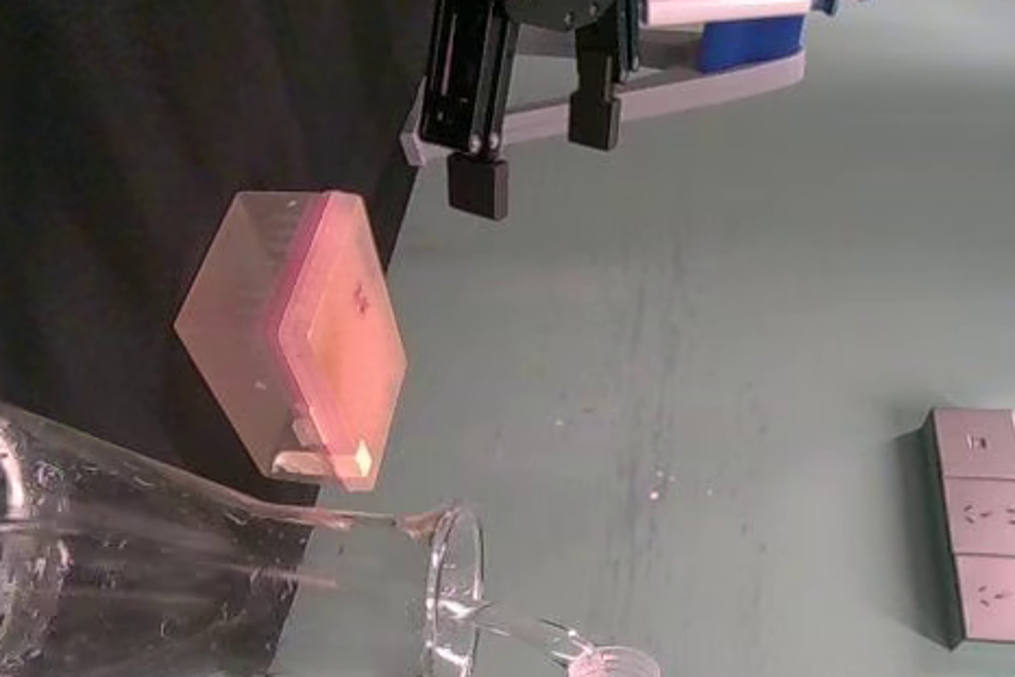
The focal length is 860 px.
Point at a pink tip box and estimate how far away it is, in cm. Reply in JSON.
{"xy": [286, 318], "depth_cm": 32.5}
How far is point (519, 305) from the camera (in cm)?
100.0
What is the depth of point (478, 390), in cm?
93.9
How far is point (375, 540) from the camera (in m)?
0.154
